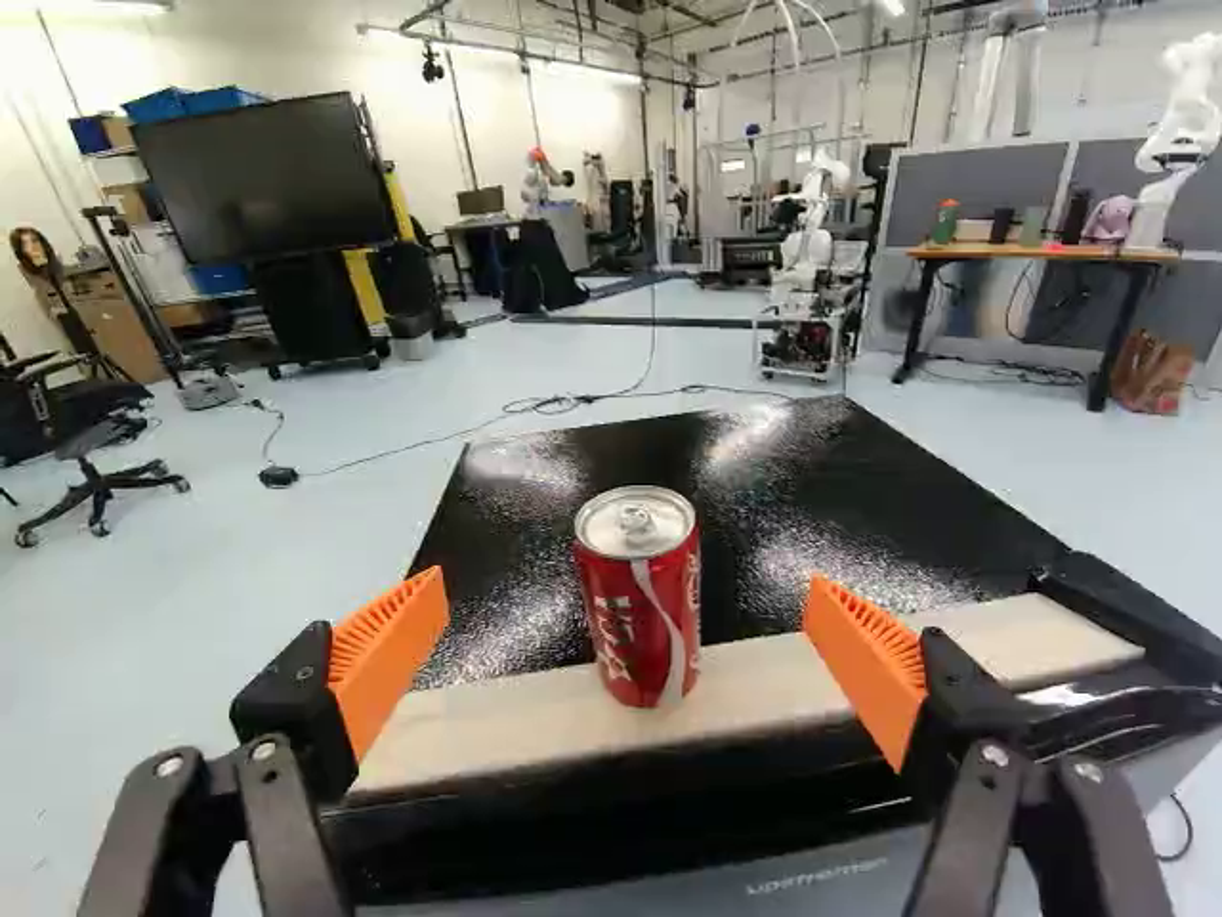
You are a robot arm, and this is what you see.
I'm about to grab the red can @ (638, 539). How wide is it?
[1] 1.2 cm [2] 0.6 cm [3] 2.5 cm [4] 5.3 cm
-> [4]
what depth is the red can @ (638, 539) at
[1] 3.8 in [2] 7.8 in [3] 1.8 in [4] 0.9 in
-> [2]
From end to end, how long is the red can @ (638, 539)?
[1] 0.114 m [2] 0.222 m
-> [1]
